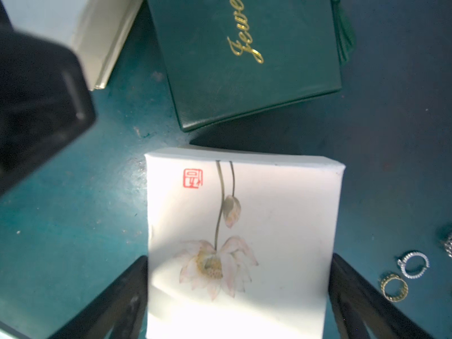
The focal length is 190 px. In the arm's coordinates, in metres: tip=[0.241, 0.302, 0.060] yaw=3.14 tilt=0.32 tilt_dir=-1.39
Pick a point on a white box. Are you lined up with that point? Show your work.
White box: at (250, 290)
Going straight down, the gripper lands at: (243, 274)
Offset right in the image: about 0.003 m
Offset up in the image: about 0.000 m
Image right, in the arm's axes = (cos(yaw), sin(yaw)) = (cos(3.14), sin(3.14)) = (-1.000, 0.002)
Image up, in the arm's axes = (-sin(yaw), cos(yaw)) = (-0.002, -1.000)
Move = offset right * image right + offset up * image up = 0.003 * (-1.000, 0.002) + 0.000 * (-0.002, -1.000) = (-0.003, 0.000) m
Target = tip + move = (0.241, 0.302) + (-0.003, 0.000) = (0.238, 0.302) m
Length of the move = sqrt((-0.003)^2 + 0.000^2) = 0.003 m
Lined up (within 0.02 m)? 0.003 < 0.02, so yes
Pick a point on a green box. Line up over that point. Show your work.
Green box: at (250, 54)
Going straight down, the gripper lands at: (243, 274)
Offset right in the image: about 0.002 m
Offset up in the image: about 0.100 m
Image right, in the arm's axes = (cos(yaw), sin(yaw)) = (cos(3.14), sin(3.14)) = (-1.000, 0.002)
Image up, in the arm's axes = (-sin(yaw), cos(yaw)) = (-0.002, -1.000)
Move = offset right * image right + offset up * image up = 0.002 * (-1.000, 0.002) + 0.100 * (-0.002, -1.000) = (-0.002, -0.100) m
Target = tip + move = (0.241, 0.302) + (-0.002, -0.100) = (0.239, 0.202) m
Length of the move = sqrt((-0.002)^2 + (-0.100)^2) = 0.100 m
Lined up before the move (within 0.02 m)? 0.100 >= 0.02, so no
